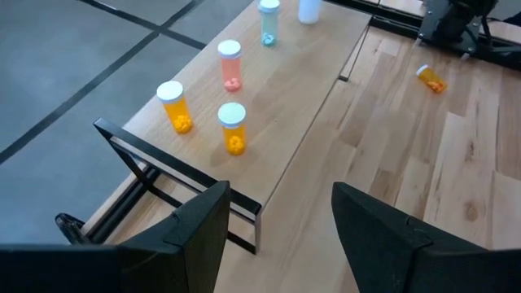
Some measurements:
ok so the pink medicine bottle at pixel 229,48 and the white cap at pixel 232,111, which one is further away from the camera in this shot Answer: pink medicine bottle
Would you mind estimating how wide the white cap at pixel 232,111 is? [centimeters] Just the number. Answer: 2.5
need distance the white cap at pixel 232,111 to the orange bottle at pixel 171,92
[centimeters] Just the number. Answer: 6.8
